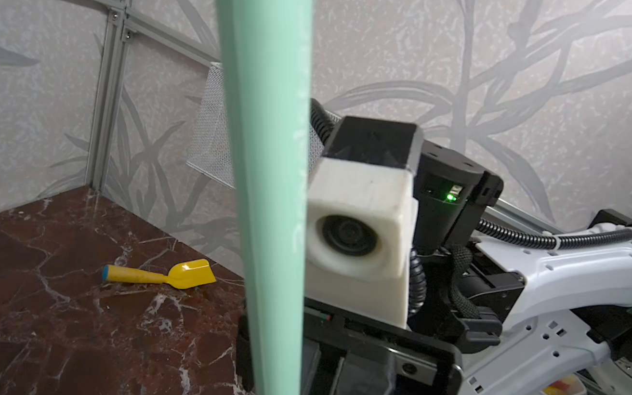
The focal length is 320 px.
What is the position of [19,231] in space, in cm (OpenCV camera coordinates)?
(-52.4, 5.6, 50.9)

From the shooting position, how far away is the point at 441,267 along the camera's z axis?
0.227 metres

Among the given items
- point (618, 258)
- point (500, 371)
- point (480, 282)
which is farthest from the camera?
point (500, 371)

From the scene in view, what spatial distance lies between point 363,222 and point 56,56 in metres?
0.722

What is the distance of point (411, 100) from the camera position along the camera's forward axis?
0.636 m

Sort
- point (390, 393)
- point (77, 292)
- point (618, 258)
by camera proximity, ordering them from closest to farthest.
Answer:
point (390, 393), point (618, 258), point (77, 292)

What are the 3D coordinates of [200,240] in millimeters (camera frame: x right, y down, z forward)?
(-289, 100, 772)

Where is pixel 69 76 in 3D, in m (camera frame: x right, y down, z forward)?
(-0.488, -0.223, 0.608)

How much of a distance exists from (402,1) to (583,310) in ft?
1.633

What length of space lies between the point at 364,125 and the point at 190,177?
69.2 cm

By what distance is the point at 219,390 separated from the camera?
451 millimetres

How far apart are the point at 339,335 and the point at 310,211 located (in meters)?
0.066

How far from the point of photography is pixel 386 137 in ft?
0.378

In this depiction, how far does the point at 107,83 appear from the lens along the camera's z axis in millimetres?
680

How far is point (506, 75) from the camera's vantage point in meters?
0.604

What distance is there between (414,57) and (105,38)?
0.610m

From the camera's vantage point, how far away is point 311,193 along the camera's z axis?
98 millimetres

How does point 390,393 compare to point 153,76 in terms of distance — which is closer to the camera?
point 390,393

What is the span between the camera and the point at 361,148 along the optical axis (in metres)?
0.111

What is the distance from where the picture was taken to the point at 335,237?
0.106 metres

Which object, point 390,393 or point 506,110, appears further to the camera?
point 506,110

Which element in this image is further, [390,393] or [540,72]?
[540,72]

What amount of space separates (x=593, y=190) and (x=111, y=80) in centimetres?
94.7
